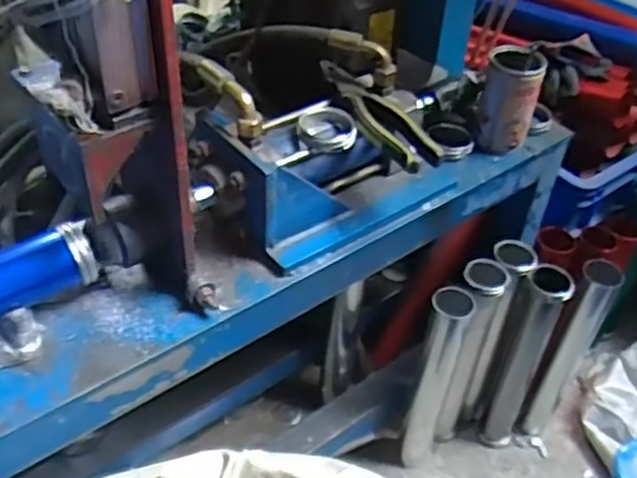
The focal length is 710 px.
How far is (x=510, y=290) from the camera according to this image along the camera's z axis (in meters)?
0.943

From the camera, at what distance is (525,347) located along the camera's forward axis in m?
1.013

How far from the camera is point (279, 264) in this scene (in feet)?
2.277

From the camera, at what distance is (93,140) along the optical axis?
51.3 cm

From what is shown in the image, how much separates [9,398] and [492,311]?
0.610 metres

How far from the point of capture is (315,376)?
45.74 inches

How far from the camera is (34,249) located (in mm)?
588

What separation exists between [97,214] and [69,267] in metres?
0.080

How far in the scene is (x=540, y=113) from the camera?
914 mm

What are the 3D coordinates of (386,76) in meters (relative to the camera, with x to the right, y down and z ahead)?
(0.072, -0.172, 0.763)

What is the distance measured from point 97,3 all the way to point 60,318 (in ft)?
0.984

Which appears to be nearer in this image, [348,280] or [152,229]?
[152,229]

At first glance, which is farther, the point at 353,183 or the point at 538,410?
the point at 538,410

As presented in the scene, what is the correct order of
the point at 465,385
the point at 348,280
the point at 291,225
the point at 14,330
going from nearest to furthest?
the point at 14,330, the point at 291,225, the point at 348,280, the point at 465,385

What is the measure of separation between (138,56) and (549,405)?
2.857ft

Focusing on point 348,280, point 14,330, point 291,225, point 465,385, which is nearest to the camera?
point 14,330

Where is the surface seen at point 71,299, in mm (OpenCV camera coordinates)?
(-228, 57, 652)

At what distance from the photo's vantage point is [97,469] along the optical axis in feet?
2.934

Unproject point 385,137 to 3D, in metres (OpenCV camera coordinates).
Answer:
(0.066, -0.099, 0.703)

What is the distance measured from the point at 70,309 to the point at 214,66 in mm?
265

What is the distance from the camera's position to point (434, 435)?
1.102m

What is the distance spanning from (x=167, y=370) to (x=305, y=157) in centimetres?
24.4

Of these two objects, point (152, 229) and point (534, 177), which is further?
point (534, 177)
